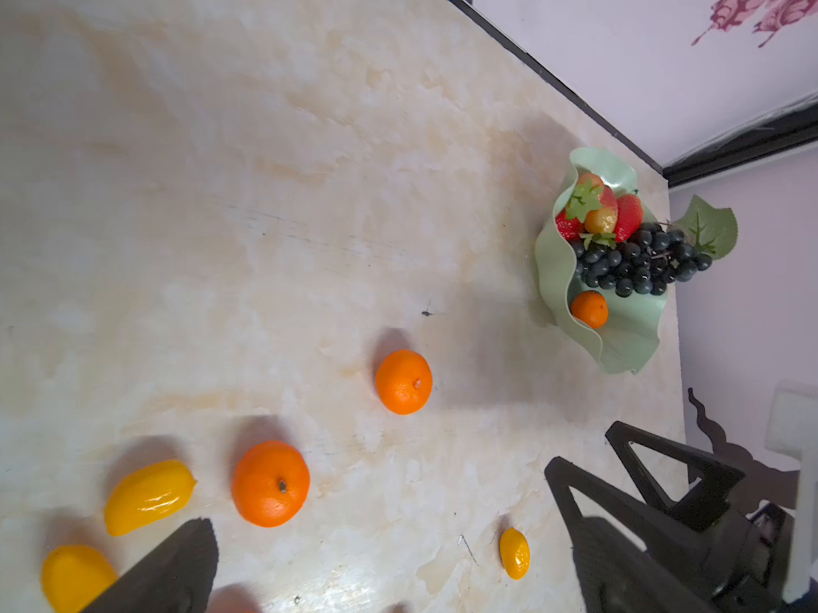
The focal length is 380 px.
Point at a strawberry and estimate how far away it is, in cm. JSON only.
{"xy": [631, 212], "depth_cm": 42.1}
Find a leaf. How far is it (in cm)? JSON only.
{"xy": [711, 226], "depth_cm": 44.0}
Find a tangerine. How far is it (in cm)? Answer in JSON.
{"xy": [403, 378], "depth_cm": 26.4}
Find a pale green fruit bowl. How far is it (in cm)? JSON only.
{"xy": [623, 342], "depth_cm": 42.8}
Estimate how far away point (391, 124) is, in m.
0.32
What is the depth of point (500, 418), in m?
0.36
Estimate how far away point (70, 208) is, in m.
0.19
